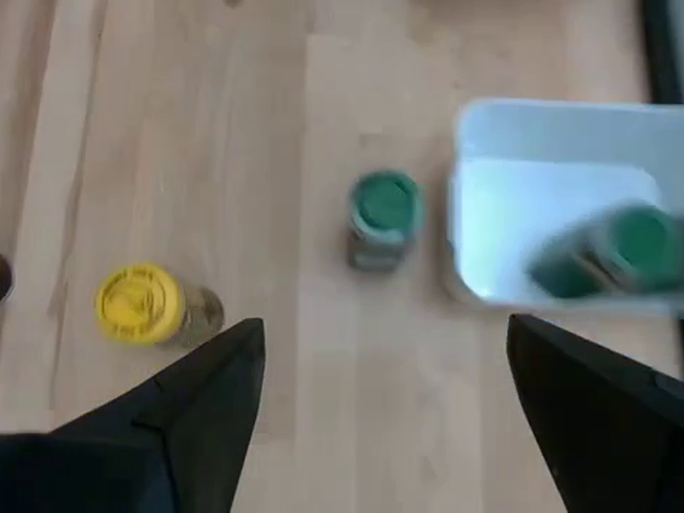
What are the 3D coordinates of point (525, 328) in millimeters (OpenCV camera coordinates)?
(40, 16, 101)

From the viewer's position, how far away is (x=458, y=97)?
407 millimetres

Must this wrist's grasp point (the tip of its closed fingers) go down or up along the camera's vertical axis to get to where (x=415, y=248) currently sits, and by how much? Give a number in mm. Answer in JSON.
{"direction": "up", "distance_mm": 25}

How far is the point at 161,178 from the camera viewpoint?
1.279 feet

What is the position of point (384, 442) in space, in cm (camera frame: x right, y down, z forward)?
(3.1, 13.9, 34.5)

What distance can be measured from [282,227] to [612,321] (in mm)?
273

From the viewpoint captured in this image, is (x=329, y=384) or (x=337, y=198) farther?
(x=337, y=198)

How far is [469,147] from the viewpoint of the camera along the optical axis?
36.9 centimetres

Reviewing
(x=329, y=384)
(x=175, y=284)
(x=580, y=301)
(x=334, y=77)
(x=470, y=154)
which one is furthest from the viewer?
(x=334, y=77)

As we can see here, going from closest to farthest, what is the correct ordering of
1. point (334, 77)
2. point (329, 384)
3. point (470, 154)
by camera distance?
point (329, 384)
point (470, 154)
point (334, 77)

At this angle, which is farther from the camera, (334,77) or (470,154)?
(334,77)

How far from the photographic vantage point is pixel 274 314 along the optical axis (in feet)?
1.199

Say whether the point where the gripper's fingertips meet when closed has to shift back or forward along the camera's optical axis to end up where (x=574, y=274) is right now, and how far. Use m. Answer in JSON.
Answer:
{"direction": "forward", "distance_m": 0.193}

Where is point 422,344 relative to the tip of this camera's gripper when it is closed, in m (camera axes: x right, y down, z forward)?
(0.053, 0.049, 0.252)

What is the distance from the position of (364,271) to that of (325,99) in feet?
0.518

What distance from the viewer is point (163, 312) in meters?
0.257

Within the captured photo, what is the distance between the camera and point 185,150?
1.297 ft

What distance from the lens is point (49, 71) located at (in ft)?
1.351

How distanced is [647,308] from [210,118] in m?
0.373

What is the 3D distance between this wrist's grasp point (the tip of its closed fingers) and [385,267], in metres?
0.251

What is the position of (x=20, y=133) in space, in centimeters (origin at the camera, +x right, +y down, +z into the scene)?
(-28.2, -10.8, 39.8)

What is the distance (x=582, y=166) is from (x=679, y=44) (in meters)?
0.146

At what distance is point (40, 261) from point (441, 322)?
0.329 metres

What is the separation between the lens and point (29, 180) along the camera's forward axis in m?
0.389

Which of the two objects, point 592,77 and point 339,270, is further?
point 592,77

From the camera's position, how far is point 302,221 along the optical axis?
382mm
